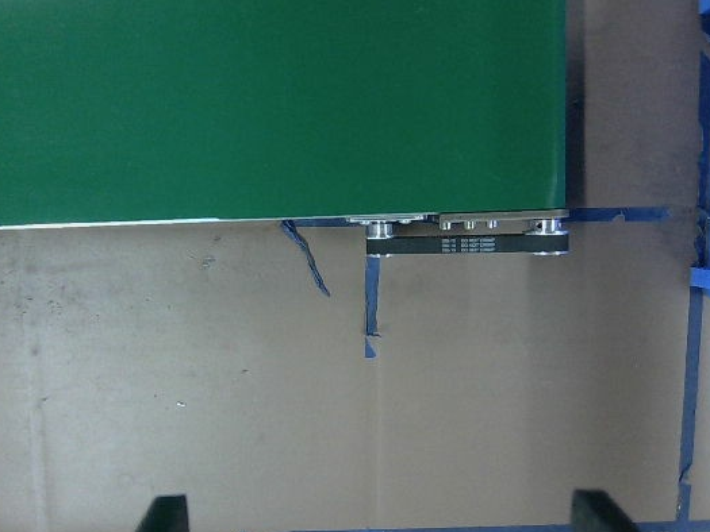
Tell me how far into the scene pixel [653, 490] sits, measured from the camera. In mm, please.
Roughly 482 millimeters.
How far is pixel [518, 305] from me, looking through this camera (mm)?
Roughly 463 millimeters.
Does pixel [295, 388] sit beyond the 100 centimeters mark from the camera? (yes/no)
No.
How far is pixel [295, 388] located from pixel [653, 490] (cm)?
I'd say 28.3 centimeters.
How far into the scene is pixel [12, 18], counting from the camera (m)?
It's roughly 0.361 meters from the lens.
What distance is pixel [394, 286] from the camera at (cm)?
It's 45.6 centimeters away.
